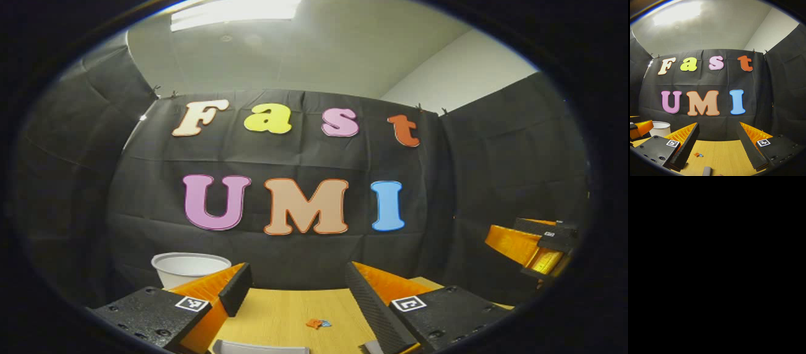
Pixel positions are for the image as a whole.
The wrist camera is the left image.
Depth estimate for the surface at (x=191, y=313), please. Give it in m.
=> 0.048 m
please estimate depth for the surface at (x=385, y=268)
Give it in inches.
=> 25.7 in
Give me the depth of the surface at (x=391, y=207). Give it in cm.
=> 71.7 cm
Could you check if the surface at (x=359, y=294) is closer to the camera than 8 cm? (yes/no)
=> no
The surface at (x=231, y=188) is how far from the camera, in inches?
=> 25.7 in
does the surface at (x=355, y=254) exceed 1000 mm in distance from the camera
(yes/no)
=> no
